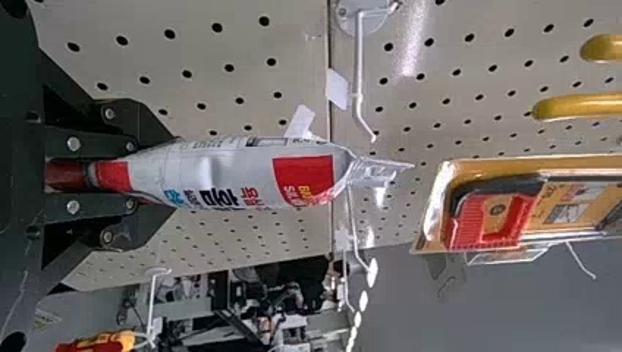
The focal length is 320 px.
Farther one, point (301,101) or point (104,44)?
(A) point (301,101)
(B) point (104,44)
(A) point (301,101)
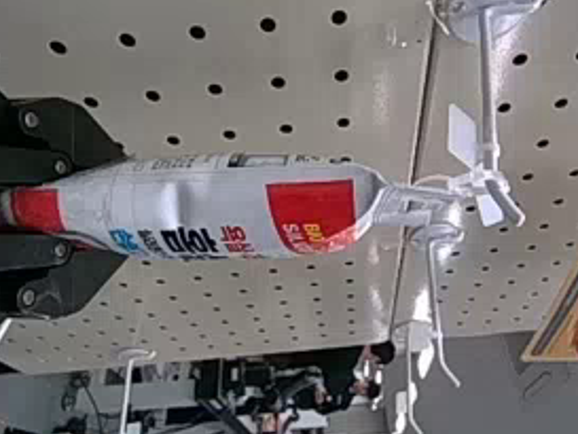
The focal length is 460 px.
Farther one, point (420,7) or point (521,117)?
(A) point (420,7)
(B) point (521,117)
(B) point (521,117)
